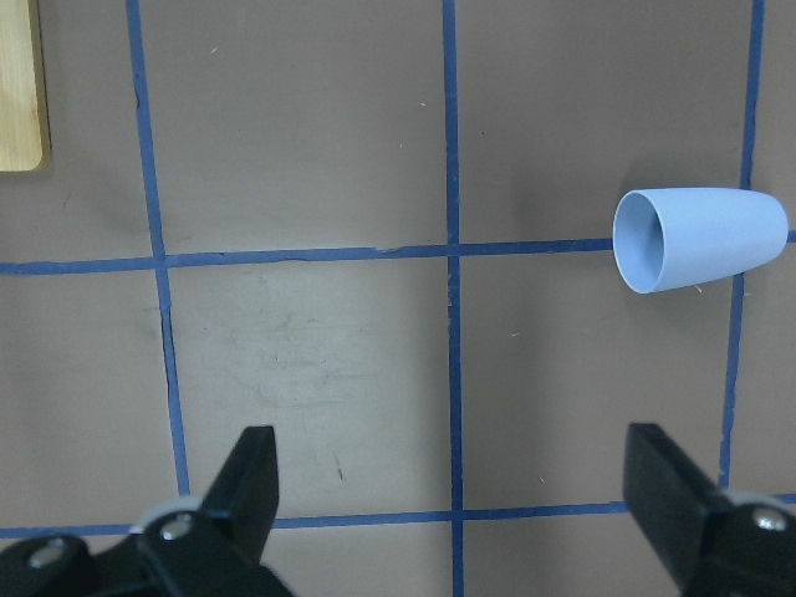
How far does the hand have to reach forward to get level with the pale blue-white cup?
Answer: 25.9cm ahead.
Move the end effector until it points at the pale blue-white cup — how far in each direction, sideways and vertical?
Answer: 17.0cm right and 2.8cm up.
